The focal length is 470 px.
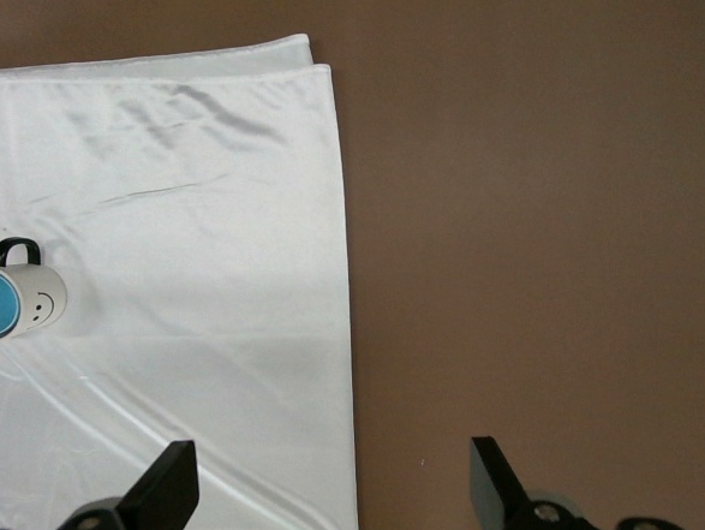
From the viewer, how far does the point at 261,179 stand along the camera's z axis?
2.006 ft

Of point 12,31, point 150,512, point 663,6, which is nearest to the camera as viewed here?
point 150,512

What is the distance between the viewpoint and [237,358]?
63.8 centimetres

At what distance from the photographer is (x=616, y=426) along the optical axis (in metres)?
0.609

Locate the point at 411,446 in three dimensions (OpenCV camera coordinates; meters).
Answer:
(0.081, 0.251, 0.633)

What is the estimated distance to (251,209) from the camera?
0.617m

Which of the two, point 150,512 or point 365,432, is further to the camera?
point 365,432

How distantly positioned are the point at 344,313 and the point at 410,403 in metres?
0.153

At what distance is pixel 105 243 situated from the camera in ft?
2.083

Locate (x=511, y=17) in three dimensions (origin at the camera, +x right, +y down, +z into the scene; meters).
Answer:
(0.196, -0.305, 0.571)

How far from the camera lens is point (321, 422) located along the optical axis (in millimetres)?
637

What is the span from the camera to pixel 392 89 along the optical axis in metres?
0.590

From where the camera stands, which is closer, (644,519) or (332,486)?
(644,519)

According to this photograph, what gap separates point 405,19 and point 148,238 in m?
0.437

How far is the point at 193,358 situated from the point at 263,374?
99 mm

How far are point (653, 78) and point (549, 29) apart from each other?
0.470 ft

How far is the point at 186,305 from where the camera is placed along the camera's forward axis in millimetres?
636

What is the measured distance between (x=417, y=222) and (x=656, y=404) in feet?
1.324

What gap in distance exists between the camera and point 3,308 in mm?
541

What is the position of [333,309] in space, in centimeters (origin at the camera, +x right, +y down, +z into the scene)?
(-2.5, 6.0, 62.1)

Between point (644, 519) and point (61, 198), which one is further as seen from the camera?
point (61, 198)

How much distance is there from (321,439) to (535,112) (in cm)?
51.6

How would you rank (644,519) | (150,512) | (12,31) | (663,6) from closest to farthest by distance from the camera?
(644,519) < (150,512) < (663,6) < (12,31)
